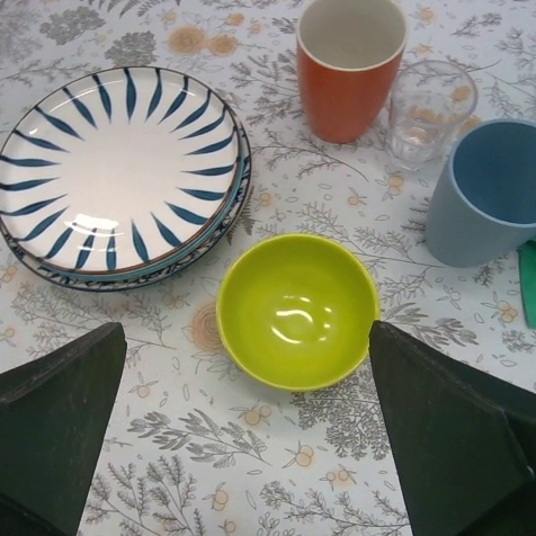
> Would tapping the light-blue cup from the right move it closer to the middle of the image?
yes
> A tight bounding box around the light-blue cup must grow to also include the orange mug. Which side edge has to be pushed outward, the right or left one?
left
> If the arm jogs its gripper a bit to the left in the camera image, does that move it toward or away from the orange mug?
away from
